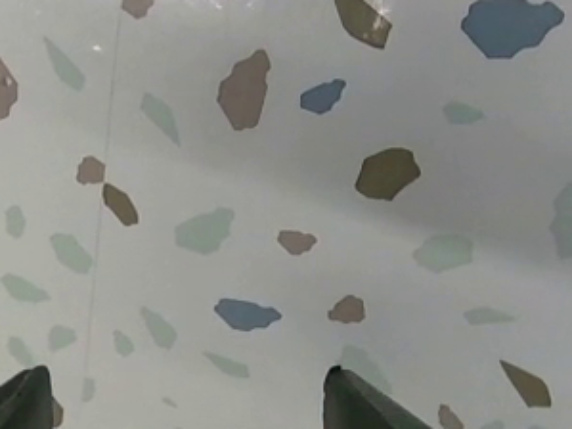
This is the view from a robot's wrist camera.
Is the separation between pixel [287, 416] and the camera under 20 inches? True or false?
True

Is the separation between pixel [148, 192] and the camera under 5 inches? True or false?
False

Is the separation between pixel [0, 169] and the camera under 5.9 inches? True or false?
False

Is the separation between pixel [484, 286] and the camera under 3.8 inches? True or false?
False

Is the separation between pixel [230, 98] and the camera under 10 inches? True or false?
True

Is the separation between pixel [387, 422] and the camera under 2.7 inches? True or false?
False

